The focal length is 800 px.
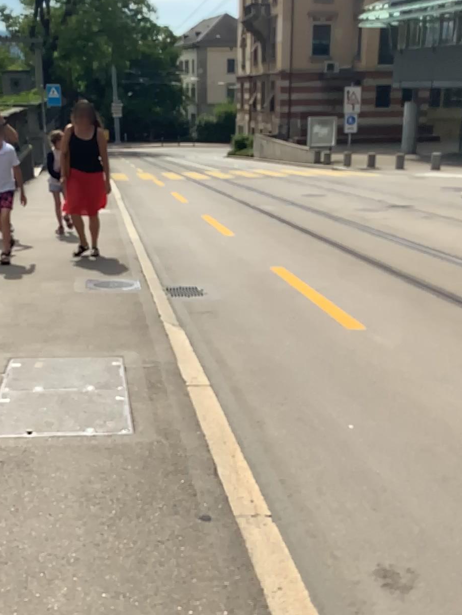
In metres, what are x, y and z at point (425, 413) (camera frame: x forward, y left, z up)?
(4.43, -1.08, -0.59)

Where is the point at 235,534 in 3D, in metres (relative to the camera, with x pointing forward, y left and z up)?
(2.98, -0.02, -0.86)

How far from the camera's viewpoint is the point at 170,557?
109 inches

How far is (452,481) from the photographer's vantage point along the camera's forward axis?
12.0ft

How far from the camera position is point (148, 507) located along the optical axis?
3.14m

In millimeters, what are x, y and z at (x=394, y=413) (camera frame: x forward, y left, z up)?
(4417, -908, -589)

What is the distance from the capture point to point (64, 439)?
3.82 meters

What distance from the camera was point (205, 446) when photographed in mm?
3795

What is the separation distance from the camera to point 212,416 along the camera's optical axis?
4.18m

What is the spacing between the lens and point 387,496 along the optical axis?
3.47 metres

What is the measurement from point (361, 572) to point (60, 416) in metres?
1.92

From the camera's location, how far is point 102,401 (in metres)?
4.38

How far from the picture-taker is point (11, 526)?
2.93 metres
